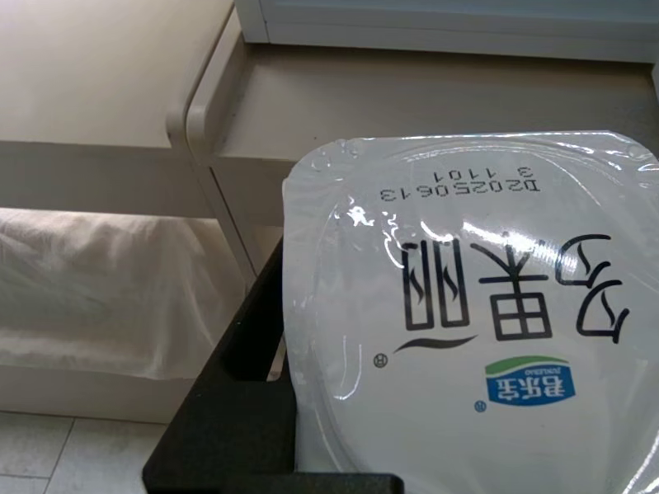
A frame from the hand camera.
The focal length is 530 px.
the surface at (546, 77) / the surface at (101, 139) distance: 14.4 in
the surface at (517, 4) / the surface at (13, 82) distance: 17.0 in
the surface at (576, 18) / the surface at (384, 4) distance: 6.0 in
